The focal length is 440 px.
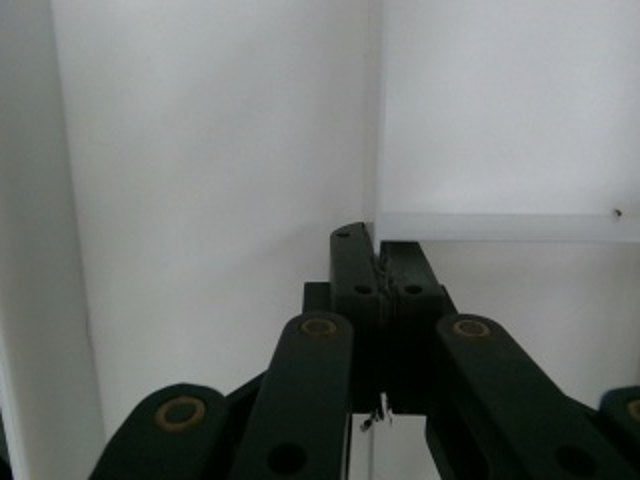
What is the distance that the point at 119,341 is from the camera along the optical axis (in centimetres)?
18.6

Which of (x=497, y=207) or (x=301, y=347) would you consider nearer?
(x=301, y=347)

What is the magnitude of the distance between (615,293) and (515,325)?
0.141 feet

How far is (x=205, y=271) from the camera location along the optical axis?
0.588 feet

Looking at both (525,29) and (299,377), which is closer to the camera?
(299,377)

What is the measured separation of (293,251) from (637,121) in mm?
143

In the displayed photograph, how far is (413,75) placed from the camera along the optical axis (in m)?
0.162

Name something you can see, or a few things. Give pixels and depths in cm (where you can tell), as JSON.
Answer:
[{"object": "tray", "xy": [211, 151], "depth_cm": 17.0}, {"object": "thin white divider", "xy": [551, 229]}]

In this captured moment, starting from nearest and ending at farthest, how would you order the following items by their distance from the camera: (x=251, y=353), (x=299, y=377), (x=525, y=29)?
(x=299, y=377) → (x=525, y=29) → (x=251, y=353)

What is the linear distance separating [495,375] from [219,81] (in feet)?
0.477

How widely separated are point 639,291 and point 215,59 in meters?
0.194

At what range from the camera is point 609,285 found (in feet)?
0.571

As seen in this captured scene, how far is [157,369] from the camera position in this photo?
0.616 ft

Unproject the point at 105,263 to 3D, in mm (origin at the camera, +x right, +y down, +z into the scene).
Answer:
(-88, 9, 180)

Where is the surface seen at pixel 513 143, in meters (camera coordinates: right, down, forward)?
(0.075, -0.037, 0.165)

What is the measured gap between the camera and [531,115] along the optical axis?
6.41 inches

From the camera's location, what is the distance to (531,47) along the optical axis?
158 millimetres

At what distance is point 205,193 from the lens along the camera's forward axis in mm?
173
